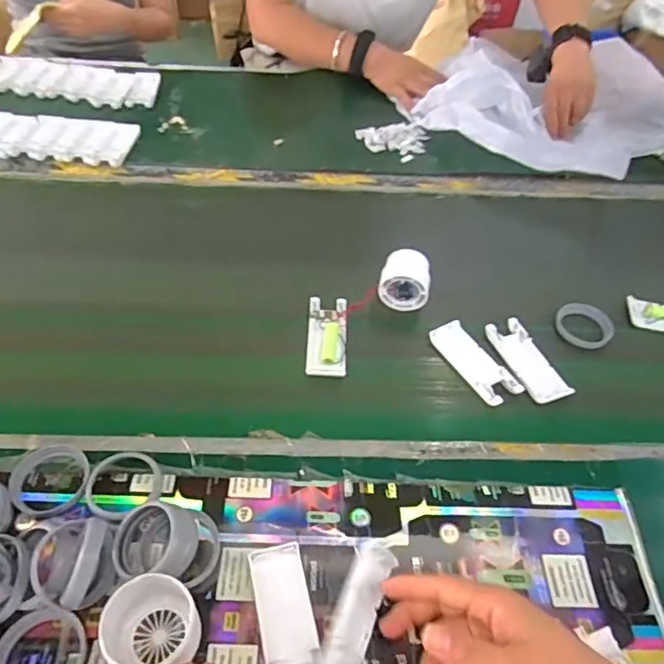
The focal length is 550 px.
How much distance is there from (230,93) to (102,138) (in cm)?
24.0

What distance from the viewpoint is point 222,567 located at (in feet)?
1.389

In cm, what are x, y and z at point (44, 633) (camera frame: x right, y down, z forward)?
(-20.5, 21.5, 39.3)

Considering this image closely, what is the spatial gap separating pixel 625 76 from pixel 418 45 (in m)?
1.565

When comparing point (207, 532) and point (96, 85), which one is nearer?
point (207, 532)

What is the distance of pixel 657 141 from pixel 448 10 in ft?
5.733

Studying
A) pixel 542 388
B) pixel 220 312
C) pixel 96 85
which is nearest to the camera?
pixel 542 388

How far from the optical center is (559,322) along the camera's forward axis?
61.7cm

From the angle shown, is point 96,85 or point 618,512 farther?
point 96,85

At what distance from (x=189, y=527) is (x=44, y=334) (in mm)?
363

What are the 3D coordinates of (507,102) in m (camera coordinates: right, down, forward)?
(0.267, -0.348, 0.839)

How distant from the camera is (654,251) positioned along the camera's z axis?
2.459 feet

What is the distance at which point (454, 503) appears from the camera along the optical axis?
1.530 ft

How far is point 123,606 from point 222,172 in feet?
1.873

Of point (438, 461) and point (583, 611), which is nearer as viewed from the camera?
point (583, 611)

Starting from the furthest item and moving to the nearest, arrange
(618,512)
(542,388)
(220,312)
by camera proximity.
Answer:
(220,312)
(542,388)
(618,512)

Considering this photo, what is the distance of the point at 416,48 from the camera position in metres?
2.277

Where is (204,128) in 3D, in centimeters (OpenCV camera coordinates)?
(-19.9, -31.7, 85.9)

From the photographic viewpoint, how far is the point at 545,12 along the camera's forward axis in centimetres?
96.0

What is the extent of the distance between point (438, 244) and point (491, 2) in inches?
85.14

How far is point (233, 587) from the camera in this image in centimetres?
41.6

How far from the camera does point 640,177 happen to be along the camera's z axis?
846 millimetres

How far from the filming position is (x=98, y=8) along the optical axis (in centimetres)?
103.8
